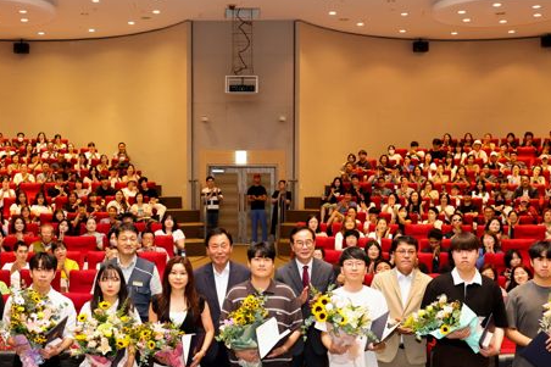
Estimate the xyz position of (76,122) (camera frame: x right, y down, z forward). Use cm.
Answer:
(-544, -166, 1882)

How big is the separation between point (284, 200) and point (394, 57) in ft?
17.7

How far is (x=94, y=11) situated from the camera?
15732mm

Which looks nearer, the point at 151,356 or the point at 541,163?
the point at 151,356

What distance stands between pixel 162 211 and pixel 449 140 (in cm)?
825

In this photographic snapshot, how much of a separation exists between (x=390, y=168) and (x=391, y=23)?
11.8 ft

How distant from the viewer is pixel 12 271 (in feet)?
24.0

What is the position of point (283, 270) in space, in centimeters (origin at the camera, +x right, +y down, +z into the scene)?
(5, 61, 485)

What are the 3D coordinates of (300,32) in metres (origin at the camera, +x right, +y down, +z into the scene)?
(0.58, -3.65, 17.27)

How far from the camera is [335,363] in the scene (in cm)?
413

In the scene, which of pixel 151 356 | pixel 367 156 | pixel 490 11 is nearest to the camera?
pixel 151 356

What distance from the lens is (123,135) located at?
18.4 m

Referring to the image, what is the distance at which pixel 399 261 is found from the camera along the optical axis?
492 centimetres

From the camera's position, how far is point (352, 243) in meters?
6.31

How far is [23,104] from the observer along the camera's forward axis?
61.9ft

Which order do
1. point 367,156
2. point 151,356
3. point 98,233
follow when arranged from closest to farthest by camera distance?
point 151,356 < point 98,233 < point 367,156

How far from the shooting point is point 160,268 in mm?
8445

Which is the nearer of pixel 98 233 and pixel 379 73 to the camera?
pixel 98 233

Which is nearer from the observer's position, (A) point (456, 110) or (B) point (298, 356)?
(B) point (298, 356)

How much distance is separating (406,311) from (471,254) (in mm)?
788

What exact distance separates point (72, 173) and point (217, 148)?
12.9ft

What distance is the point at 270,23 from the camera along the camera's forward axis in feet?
56.3

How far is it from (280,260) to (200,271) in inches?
369
